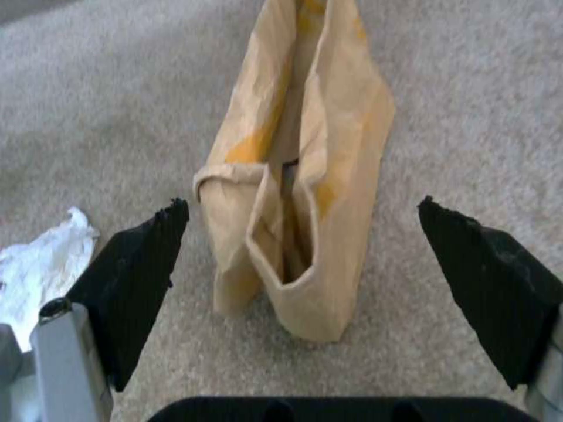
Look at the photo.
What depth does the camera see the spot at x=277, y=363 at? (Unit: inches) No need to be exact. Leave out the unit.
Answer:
6
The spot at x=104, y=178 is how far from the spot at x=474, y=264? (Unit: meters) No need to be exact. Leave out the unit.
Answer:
0.24
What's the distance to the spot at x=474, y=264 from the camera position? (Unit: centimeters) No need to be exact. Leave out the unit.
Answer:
9
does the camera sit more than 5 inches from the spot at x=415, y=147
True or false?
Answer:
true
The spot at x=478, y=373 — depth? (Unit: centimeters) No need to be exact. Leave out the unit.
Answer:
13
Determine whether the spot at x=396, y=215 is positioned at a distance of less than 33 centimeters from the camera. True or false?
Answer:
true
